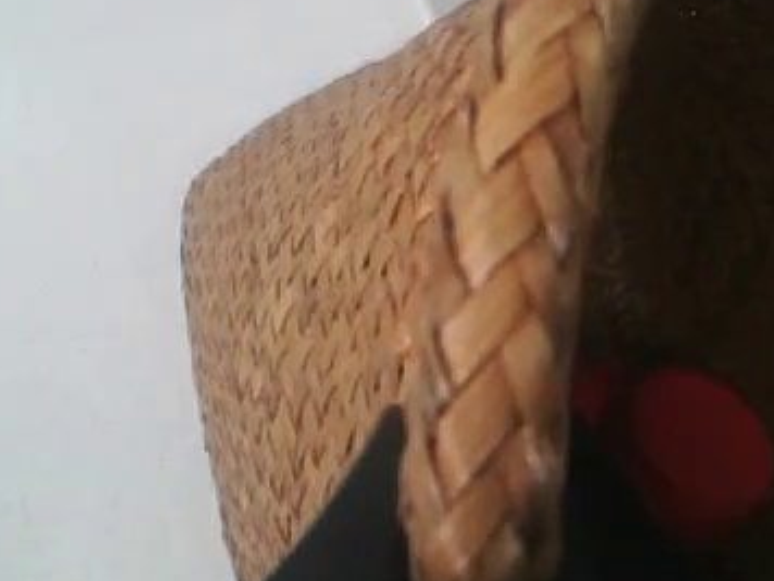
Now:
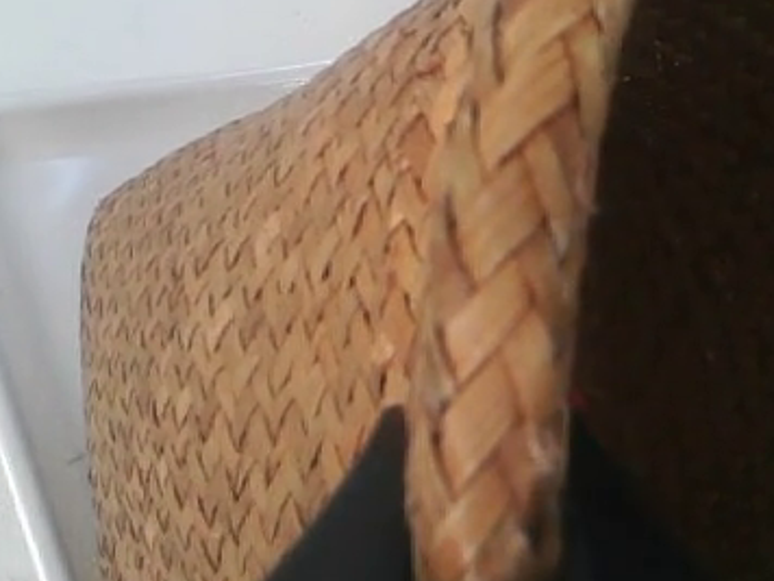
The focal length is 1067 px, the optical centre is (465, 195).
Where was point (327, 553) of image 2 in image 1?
on the gripper
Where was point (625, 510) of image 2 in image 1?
on the gripper
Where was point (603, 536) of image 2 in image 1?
on the gripper
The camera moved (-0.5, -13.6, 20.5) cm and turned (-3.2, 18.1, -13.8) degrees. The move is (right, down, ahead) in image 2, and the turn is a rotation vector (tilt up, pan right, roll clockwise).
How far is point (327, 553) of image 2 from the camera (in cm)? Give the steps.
Same point in image 1: it moves with the camera, so can't triangulate
Depth by eye ≈ 8.4 cm
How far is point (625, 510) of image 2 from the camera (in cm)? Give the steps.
Same point in image 1: it moves with the camera, so can't triangulate
Depth by eye ≈ 9.1 cm
